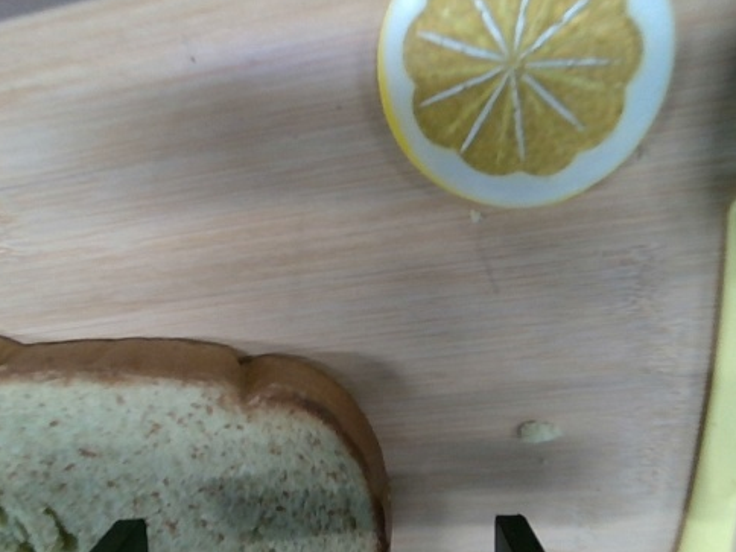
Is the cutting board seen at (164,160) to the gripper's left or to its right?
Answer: left
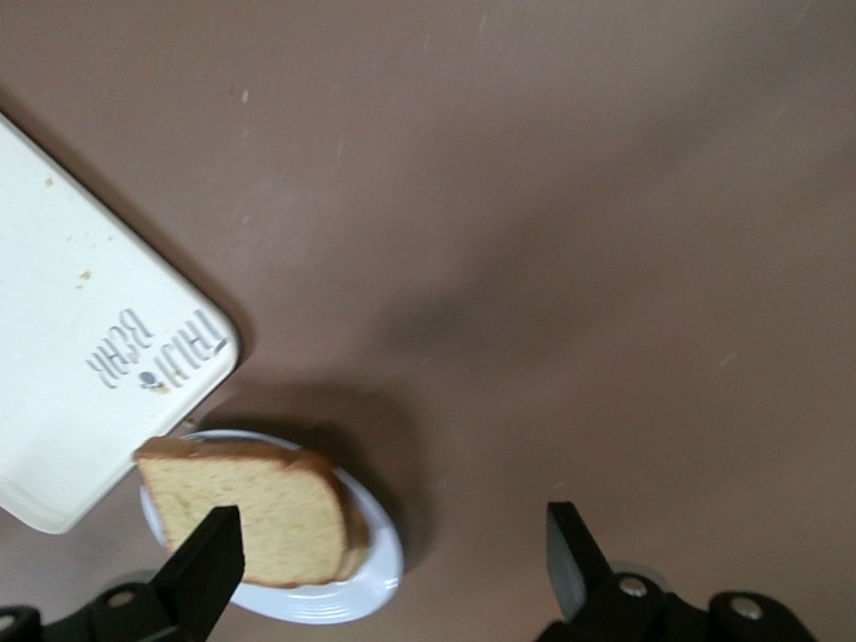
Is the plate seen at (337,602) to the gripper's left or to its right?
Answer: left
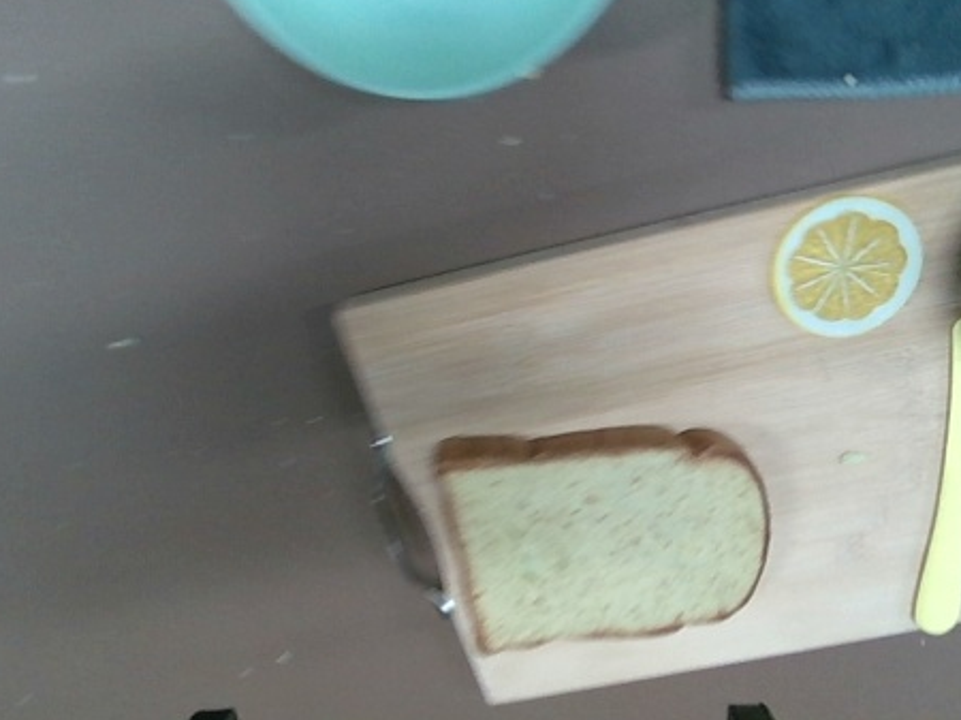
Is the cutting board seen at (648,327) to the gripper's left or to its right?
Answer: right
